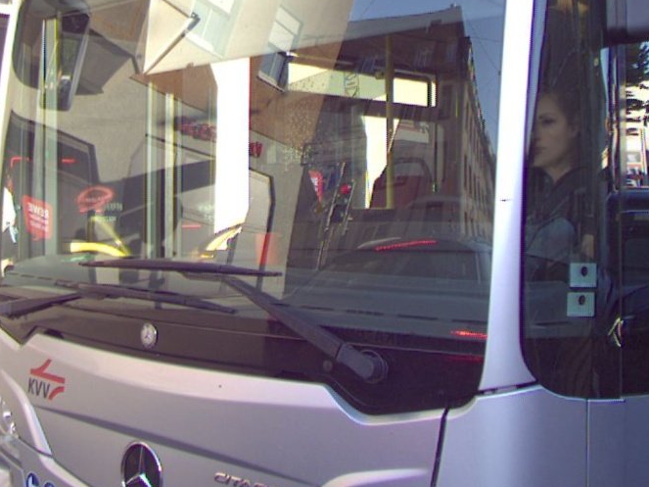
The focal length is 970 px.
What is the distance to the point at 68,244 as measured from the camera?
4.09m

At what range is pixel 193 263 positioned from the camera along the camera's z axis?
3.11 metres

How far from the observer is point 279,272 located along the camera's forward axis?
3.04 meters

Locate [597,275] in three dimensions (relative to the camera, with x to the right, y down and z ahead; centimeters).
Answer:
(85, 9, 334)

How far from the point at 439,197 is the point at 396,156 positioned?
2.08 meters

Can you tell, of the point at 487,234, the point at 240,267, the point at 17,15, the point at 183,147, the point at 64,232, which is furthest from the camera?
the point at 183,147

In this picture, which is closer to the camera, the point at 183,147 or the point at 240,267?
the point at 240,267

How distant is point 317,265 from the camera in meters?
3.08

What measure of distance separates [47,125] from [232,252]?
118cm

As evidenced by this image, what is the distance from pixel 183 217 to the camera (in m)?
4.67

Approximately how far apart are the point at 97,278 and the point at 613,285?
1656 mm

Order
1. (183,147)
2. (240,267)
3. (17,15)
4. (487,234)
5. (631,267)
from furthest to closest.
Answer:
(183,147), (17,15), (631,267), (240,267), (487,234)

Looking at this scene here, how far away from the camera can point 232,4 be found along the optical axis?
127 inches

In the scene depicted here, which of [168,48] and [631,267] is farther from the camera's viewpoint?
[168,48]

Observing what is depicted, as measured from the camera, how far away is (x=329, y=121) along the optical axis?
3.81m

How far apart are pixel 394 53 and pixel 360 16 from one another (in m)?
3.10

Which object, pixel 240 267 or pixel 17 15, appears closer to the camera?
pixel 240 267

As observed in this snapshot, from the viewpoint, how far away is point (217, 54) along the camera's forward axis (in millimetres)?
3293

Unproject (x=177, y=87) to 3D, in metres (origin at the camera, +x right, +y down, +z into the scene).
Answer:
(-0.71, -0.73, 4.70)

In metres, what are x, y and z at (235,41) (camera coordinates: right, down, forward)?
(-0.29, -0.64, 3.21)

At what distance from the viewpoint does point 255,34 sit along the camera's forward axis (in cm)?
316

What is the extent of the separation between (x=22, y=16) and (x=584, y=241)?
7.87ft

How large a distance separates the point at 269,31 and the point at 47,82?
4.40 feet
